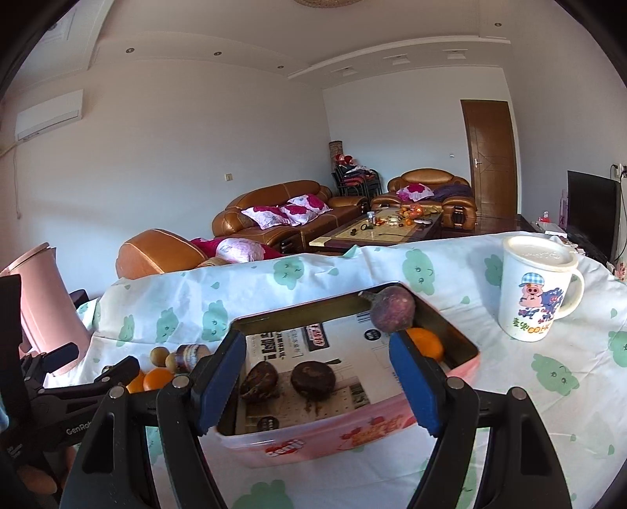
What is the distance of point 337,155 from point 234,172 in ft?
7.18

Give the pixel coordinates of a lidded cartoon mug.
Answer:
(537, 290)

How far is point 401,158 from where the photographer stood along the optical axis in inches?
147.98

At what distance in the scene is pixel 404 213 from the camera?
6.513ft

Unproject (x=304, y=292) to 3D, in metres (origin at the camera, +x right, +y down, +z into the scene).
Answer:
(-0.015, 0.028, 0.305)

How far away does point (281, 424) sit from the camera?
16.6 cm

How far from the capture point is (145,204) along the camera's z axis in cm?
187.7

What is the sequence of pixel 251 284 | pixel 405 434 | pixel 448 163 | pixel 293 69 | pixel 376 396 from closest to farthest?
1. pixel 405 434
2. pixel 376 396
3. pixel 251 284
4. pixel 293 69
5. pixel 448 163

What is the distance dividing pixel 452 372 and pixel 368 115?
4.71 meters

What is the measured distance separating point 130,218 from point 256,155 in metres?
1.87

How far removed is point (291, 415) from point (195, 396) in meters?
0.14

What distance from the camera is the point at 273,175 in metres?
3.23

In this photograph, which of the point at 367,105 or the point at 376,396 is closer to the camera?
the point at 376,396

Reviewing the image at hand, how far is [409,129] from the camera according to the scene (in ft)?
11.36

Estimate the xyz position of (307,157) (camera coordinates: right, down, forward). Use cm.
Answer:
(-14.9, -191.6, 378.0)

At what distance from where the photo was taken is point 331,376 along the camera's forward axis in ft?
0.62

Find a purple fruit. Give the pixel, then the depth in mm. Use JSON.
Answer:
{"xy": [393, 309], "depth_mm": 230}

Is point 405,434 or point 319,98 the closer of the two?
point 405,434

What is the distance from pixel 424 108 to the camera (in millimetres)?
3148

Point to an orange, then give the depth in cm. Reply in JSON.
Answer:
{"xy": [425, 343], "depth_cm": 18.1}
